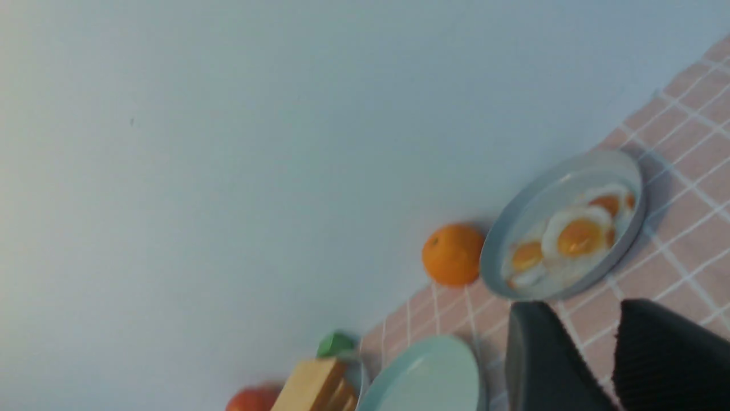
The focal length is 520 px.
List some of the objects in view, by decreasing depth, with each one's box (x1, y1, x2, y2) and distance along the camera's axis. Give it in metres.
1. orange fruit: [421, 224, 485, 287]; 0.587 m
2. gray plate: [480, 151, 646, 300]; 0.579 m
3. light green plate: [357, 336, 488, 411]; 0.534 m
4. fried egg: [502, 221, 547, 289]; 0.528 m
5. fried egg: [581, 183, 636, 219]; 0.482 m
6. fried egg: [541, 206, 615, 286]; 0.476 m

